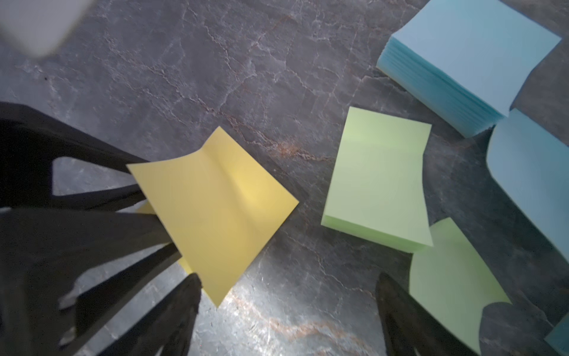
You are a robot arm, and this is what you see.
The vertical component of the curled yellow page near x=238, y=199's offset from the gripper axis, in the wrist image, is 1 centimeter up.
Compared with the jaws, the blue page near x=477, y=40 is off to the right.
Lining the jaws up with the thin green page near x=376, y=208 requires a translation of 5 centimeters to the right and 3 centimeters up.
For the fingers to line up with the curled yellow page near x=238, y=199, the hand should shift 3 centimeters to the left.
To line the gripper up with the blue page near x=477, y=40 in its own frame, it must move 10 centimeters up.
Looking down the gripper's axis, the fingertips are behind the curled yellow page near x=238, y=199 by 6 centimeters.
